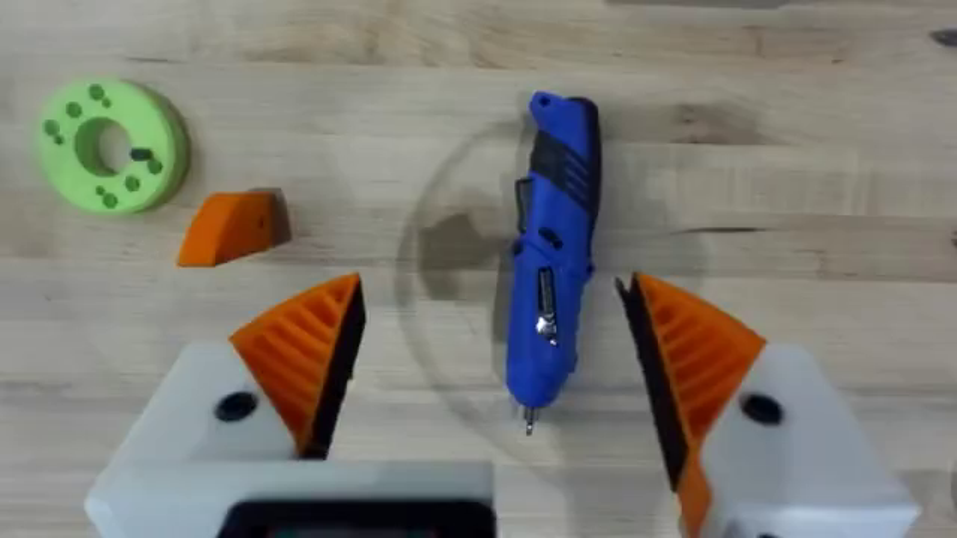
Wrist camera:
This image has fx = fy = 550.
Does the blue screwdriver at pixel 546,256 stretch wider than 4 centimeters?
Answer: yes
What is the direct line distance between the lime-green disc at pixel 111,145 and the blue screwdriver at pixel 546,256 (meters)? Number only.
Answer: 0.304
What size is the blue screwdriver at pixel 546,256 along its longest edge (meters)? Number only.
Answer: 0.197
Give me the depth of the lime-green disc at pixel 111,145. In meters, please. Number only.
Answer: 0.372
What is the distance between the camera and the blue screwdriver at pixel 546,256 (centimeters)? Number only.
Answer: 34.3
